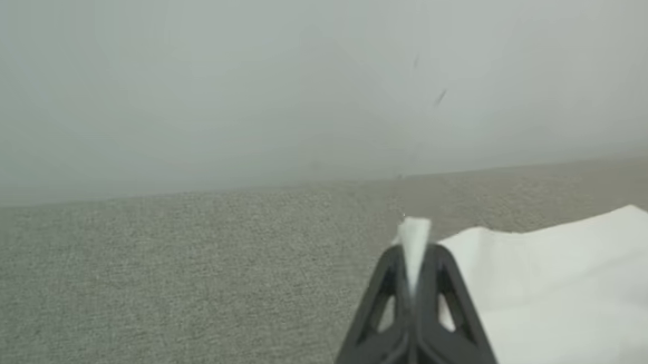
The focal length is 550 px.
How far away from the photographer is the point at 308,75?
1.528 feet

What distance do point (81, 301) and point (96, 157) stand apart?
0.755 ft

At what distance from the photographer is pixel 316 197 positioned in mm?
344

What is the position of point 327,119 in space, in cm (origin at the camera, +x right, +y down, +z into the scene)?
(0.4, -5.5, 49.1)

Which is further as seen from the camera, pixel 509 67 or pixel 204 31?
pixel 509 67

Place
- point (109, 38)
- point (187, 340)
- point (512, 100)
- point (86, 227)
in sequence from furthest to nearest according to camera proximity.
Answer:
1. point (512, 100)
2. point (109, 38)
3. point (86, 227)
4. point (187, 340)

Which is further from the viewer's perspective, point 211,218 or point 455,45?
point 455,45

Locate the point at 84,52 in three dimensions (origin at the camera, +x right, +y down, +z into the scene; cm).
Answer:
(-16.3, -8.8, 40.3)

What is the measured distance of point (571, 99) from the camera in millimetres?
538

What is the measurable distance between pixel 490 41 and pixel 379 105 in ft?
0.395

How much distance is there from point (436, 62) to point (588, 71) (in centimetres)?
16.7

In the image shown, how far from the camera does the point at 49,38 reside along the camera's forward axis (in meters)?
0.393

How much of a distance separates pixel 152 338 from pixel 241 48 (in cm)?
27.7

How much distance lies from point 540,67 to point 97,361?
18.48 inches

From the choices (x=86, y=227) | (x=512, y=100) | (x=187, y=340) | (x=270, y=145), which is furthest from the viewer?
(x=512, y=100)

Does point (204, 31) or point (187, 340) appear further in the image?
point (204, 31)

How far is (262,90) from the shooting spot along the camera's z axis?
459mm

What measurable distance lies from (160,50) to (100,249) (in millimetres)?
199

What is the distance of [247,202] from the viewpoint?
1.080ft

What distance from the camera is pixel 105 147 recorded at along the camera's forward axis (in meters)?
0.438

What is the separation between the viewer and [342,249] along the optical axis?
290mm

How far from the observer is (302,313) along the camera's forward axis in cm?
23.9

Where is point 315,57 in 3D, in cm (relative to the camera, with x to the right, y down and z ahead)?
(-0.6, -10.2, 46.2)
